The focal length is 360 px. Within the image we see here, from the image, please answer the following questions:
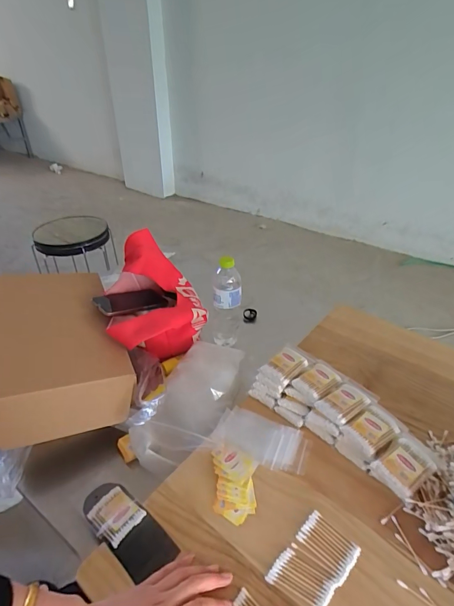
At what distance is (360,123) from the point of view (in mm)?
1471

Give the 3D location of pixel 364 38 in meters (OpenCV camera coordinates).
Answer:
(0.408, -0.785, 1.069)

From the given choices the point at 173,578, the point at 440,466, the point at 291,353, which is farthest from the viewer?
the point at 291,353

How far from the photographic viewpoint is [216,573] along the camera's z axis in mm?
439

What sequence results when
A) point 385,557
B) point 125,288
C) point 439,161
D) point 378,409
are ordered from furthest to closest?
point 439,161 > point 125,288 > point 378,409 > point 385,557

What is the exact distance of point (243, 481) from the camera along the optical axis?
54.1cm

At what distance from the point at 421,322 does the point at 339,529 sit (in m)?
1.372

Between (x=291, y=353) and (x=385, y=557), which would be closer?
(x=385, y=557)

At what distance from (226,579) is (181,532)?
8.7 centimetres

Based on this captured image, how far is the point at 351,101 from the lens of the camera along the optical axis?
53.10 inches

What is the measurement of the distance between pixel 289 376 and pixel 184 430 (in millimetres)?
204

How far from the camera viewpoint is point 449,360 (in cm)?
74.1

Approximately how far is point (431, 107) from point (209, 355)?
137.5 cm

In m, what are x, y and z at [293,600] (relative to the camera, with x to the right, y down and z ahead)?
(0.079, 0.354, 0.428)

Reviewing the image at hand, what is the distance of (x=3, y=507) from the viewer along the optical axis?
1.004 metres

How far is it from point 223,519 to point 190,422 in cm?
16.3

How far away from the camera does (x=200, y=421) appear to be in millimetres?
621

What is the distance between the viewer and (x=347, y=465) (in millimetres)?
576

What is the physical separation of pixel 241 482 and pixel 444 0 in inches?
58.87

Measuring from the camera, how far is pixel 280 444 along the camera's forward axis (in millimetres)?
589

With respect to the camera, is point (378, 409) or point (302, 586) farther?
point (378, 409)

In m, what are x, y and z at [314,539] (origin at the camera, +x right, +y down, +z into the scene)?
(0.118, 0.317, 0.482)

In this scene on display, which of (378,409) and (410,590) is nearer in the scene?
(410,590)
